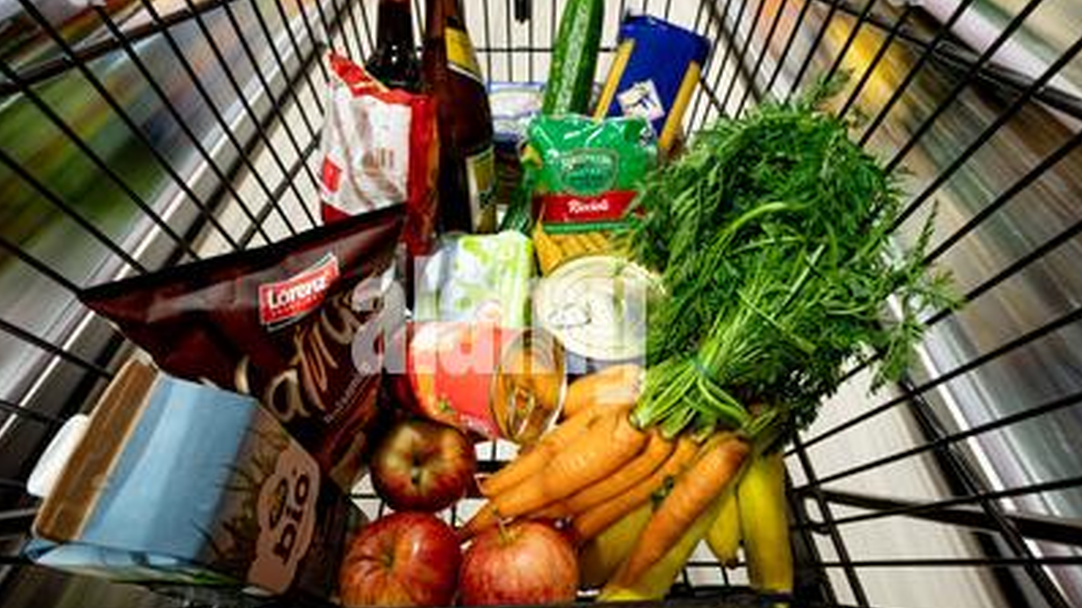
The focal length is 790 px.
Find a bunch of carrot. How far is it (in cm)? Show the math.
Position in the image: (611, 473)
Endpoints: (481, 483), (742, 464)
Size in pixels = √((742 - 481)² + (483 - 464)²) = 262 px
True size ≈ 17.7 cm
Depth = focal length × true size / size in pixels = 790 × 17.7 / 262 = 53.4 cm
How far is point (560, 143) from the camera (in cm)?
59.6
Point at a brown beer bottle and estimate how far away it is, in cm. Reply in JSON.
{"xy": [456, 102], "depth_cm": 65.6}
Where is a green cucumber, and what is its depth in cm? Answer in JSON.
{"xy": [565, 77], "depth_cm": 67.6}
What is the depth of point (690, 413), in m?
0.50
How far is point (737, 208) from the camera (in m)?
0.49
